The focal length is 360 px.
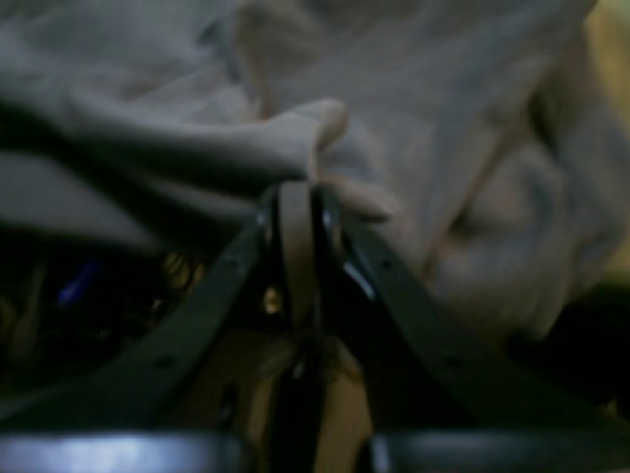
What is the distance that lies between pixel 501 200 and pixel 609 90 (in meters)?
0.089

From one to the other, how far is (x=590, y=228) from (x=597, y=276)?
2.4 centimetres

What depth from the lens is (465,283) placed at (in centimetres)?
15.3

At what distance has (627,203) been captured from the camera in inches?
6.43

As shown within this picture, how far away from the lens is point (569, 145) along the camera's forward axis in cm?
16.7

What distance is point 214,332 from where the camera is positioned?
6.4 cm

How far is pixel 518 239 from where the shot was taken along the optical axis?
15.3 cm

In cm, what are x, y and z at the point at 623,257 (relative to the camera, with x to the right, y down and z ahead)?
(14.4, 1.0, 16.8)

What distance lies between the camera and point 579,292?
6.47 inches

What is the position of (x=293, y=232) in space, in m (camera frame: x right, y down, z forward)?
(-0.006, -0.001, 0.101)

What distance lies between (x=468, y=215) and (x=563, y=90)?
82 millimetres

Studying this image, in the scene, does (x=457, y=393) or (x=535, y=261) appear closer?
(x=457, y=393)

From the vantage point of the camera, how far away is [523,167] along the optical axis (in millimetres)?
158

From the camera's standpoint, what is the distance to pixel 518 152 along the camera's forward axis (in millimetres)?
161

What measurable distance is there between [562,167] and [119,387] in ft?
0.609

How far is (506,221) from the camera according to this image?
155mm

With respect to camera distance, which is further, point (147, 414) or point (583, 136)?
point (583, 136)

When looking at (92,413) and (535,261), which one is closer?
(92,413)

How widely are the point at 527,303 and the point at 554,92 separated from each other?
101 millimetres

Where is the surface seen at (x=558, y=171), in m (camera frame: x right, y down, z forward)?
(0.108, -0.029, 0.160)

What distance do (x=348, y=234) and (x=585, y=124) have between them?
15.2 cm
